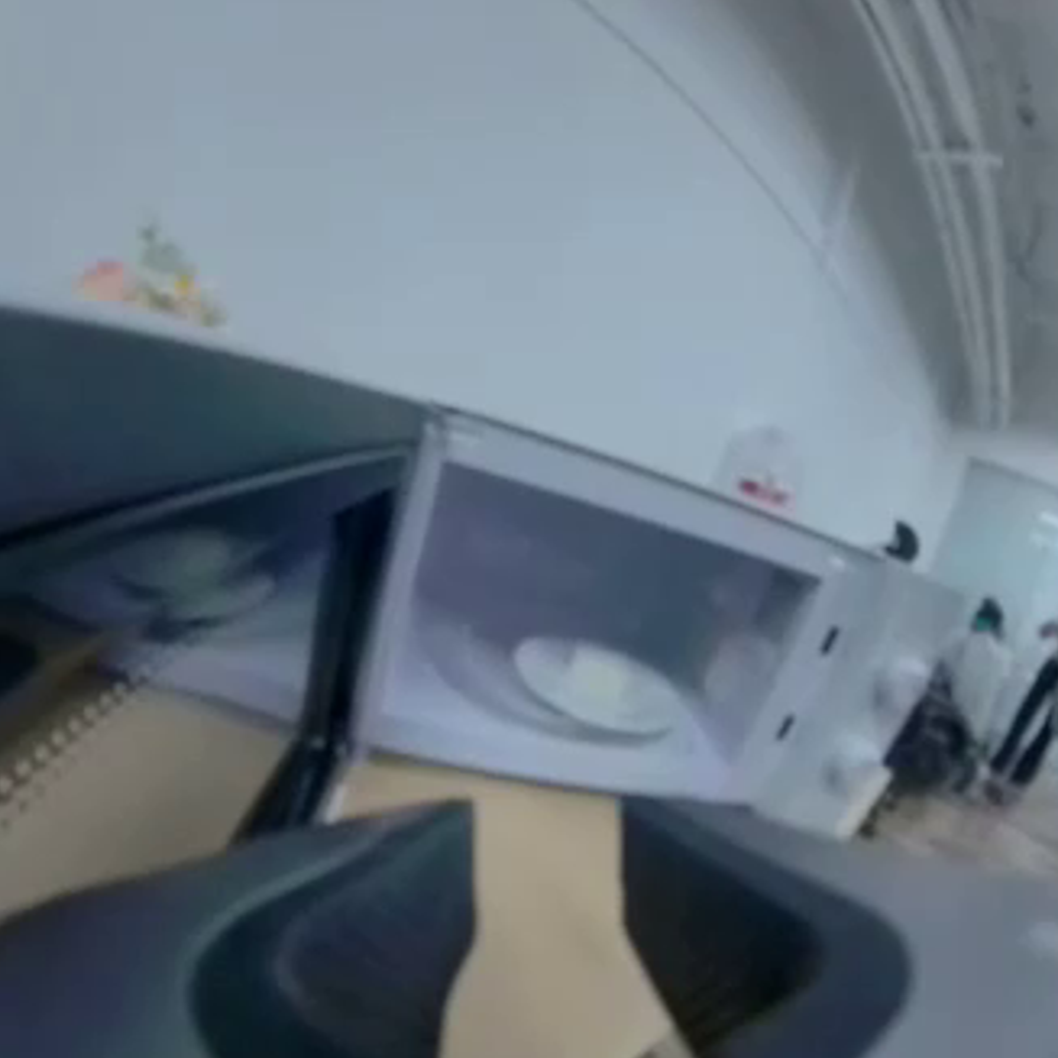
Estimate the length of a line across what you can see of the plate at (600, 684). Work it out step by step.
True size: about 15.8 cm
Edges: (513, 654), (684, 722)
Apparent size = sqrt((684 - 513)^2 + (722 - 654)^2) = 184 px
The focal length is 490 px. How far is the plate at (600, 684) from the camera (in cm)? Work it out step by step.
Depth = focal length * true size / apparent size = 490 * 15.8 / 184 = 42.1 cm
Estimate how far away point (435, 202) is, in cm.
84.4
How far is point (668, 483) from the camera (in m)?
0.285
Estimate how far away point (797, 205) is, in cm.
158.7
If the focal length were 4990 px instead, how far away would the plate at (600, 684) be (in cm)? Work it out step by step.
Depth = focal length * true size / apparent size = 4990 * 15.8 / 184 = 428.5 cm
